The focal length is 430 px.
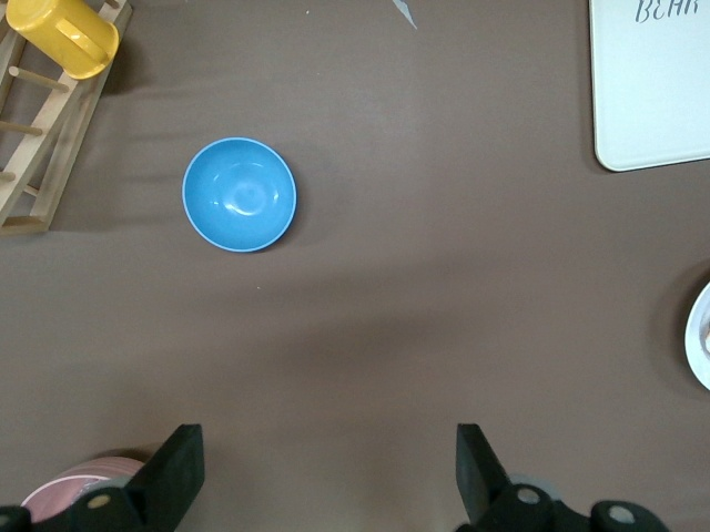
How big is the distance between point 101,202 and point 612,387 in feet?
2.500

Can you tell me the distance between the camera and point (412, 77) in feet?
1.777

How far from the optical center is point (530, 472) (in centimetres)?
65.0

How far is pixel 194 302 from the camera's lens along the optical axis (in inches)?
23.14

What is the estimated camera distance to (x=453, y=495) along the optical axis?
2.144ft

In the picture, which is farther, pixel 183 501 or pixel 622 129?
pixel 622 129

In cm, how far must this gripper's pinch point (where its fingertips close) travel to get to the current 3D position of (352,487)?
55.1

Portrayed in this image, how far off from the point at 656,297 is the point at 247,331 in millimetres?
578

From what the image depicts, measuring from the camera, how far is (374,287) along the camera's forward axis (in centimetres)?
59.0

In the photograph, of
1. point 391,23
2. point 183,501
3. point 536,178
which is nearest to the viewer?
point 183,501

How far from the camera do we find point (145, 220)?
0.565 metres

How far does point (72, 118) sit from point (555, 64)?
0.607m

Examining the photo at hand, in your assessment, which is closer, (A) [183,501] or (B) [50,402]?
(A) [183,501]

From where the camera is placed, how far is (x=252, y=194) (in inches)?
21.69

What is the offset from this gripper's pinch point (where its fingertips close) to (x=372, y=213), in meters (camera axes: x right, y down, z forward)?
(0.029, -0.139, 0.408)

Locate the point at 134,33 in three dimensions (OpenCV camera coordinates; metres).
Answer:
(-0.275, -0.292, 0.524)

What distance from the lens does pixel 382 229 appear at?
576mm

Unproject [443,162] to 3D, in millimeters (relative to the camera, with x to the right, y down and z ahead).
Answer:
(111, -142, 562)

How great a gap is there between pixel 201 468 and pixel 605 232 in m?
0.598

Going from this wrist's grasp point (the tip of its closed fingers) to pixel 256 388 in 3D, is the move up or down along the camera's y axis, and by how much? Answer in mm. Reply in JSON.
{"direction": "down", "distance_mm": 106}

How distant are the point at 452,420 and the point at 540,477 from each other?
0.564 feet

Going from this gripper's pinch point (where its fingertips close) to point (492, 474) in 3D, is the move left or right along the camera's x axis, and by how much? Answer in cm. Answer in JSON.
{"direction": "right", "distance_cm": 4.6}

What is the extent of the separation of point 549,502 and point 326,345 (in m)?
0.513

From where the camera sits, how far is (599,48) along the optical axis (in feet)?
1.775

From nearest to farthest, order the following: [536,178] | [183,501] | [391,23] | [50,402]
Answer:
[183,501], [391,23], [536,178], [50,402]

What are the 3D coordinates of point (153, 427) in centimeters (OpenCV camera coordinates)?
(-29.8, 22.8, 62.1)
